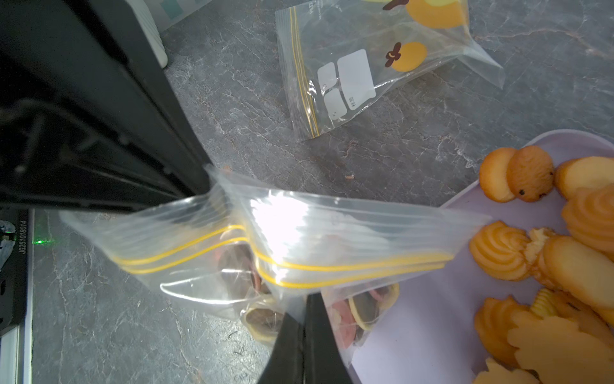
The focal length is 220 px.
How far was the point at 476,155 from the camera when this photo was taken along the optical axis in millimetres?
202

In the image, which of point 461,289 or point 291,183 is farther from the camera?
point 291,183

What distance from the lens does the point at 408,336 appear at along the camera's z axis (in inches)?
6.51

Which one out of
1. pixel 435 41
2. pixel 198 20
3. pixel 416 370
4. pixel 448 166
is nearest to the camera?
pixel 416 370

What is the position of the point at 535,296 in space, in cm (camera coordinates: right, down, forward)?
(17.0, 7.6, 15.6)

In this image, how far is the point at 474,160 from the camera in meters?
0.200

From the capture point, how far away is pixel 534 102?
206 millimetres

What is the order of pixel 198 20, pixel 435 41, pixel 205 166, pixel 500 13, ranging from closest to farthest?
pixel 205 166, pixel 435 41, pixel 500 13, pixel 198 20

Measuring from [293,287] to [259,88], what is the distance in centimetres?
26.3

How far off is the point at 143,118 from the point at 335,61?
0.682 ft

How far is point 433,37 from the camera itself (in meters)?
0.185

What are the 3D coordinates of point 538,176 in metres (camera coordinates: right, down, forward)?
(0.183, -0.006, 0.166)

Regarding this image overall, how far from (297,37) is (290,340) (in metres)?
0.287

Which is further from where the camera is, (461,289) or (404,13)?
(404,13)

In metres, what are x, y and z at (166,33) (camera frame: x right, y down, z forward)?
(-0.232, -0.242, 0.367)

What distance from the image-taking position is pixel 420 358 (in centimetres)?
15.9

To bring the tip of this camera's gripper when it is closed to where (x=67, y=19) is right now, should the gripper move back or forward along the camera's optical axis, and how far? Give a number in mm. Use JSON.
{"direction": "back", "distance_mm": 44}

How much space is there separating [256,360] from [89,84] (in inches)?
8.13

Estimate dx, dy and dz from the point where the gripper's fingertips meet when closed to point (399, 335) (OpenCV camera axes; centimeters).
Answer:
(7.5, 5.8, 7.1)

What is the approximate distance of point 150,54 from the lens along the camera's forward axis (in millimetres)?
70

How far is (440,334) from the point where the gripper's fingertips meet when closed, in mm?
135

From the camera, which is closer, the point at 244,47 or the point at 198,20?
the point at 244,47

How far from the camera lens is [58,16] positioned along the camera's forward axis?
1.95 inches

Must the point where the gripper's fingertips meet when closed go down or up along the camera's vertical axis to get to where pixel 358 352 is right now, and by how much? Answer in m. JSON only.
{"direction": "down", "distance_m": 0.071}

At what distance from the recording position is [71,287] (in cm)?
24.0

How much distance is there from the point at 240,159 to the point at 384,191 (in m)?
0.161

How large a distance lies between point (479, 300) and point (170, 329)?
0.267 meters
